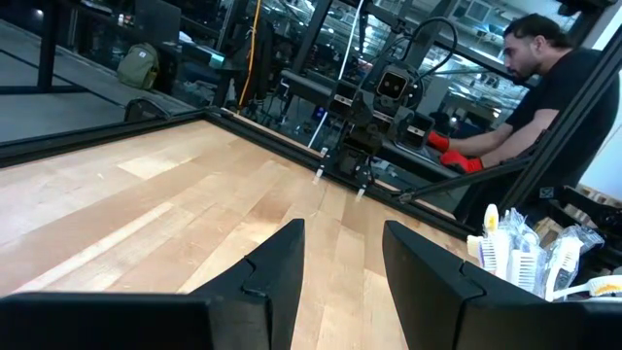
Which is the closer of the two, the spot at (130,91) or the spot at (395,284)? Answer in a sentence. Between the spot at (130,91) and the spot at (395,284), the one closer to the camera is the spot at (395,284).
Depth of the spot at (129,78) from the viewer? [feet] Answer in a sentence. The image puts the spot at (129,78) at a depth of 11.5 ft.
Ranking the spot at (291,309) and the spot at (36,42) by distance from the camera, which comes out farther? Answer in a sentence. Of the spot at (291,309) and the spot at (36,42), the more distant from the viewpoint is the spot at (36,42).
How far away does the spot at (134,48) sit from the point where this was shot? [feet] Answer in a sentence. The distance between the lens and the spot at (134,48) is 11.2 ft.
Any idea how far the spot at (129,78) is from the spot at (395,284)? [feet] Answer in a sentence. The vector from the spot at (129,78) to the spot at (395,284) has a length of 13.7 ft.
Checking: how far is the spot at (123,61) from my camera right now? [feet] Answer in a sentence. The spot at (123,61) lies at roughly 11.4 ft from the camera.
What's the distance between the spot at (291,309) and the spot at (134,48)? [feet] Reply in plain English. Straight-line distance, the spot at (291,309) to the spot at (134,48): 13.6 ft.
